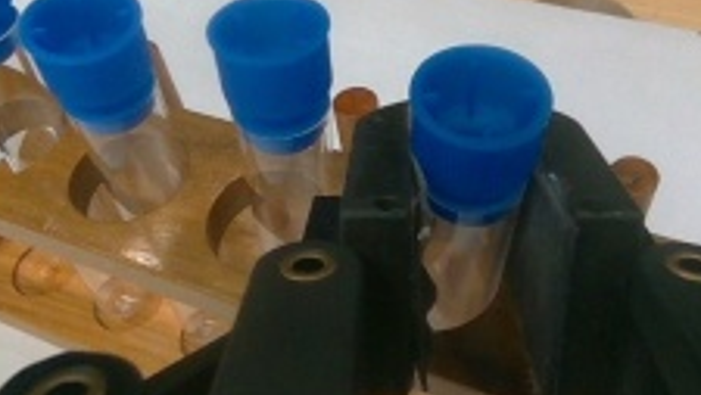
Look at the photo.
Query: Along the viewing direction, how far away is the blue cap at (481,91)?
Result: ~7.0cm
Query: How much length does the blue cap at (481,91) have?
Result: ~1.9cm
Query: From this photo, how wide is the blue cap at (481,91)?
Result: ~1.3cm
